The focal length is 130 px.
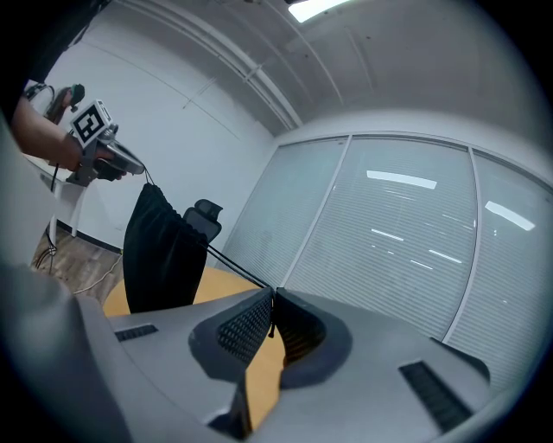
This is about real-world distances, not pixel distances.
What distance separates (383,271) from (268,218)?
3.457 feet

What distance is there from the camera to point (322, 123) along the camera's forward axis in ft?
4.398

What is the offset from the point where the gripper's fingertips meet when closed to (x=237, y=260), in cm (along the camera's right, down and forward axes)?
(-44.2, 36.8, 128.7)

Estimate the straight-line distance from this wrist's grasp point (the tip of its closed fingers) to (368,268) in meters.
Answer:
0.752

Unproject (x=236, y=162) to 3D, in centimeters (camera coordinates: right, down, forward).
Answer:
(-55.0, -82.0, 161.5)

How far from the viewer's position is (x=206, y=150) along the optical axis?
4.464ft

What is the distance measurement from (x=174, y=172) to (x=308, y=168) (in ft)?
4.852

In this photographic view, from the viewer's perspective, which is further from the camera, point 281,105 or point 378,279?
point 281,105

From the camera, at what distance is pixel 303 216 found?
1.053 metres

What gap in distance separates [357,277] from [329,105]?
2.114 metres

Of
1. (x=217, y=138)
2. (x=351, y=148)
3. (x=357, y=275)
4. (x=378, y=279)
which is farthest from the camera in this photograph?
(x=217, y=138)

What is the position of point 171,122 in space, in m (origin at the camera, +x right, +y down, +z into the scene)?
(-1.215, -1.158, 1.021)

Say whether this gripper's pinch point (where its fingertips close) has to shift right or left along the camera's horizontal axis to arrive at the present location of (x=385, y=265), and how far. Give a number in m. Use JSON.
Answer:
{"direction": "right", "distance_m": 0.590}

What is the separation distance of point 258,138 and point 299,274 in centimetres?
190.8

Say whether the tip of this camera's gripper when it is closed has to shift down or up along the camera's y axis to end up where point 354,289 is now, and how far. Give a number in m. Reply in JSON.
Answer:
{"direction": "down", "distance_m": 0.318}

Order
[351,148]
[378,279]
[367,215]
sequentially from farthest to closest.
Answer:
[351,148] → [367,215] → [378,279]

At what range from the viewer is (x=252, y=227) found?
1430 millimetres

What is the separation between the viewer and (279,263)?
1030 millimetres

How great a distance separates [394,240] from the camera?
1.889 ft

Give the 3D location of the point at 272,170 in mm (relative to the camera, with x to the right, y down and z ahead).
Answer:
(-61, -696, 1630)

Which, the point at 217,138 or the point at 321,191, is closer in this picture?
the point at 321,191

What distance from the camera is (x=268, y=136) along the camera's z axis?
72.20 inches

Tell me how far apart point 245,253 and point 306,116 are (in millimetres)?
2126

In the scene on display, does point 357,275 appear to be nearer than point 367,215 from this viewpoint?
Yes

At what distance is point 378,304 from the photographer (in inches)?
20.15

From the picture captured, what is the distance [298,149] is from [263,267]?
1399 mm

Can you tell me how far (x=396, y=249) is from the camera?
0.554 m
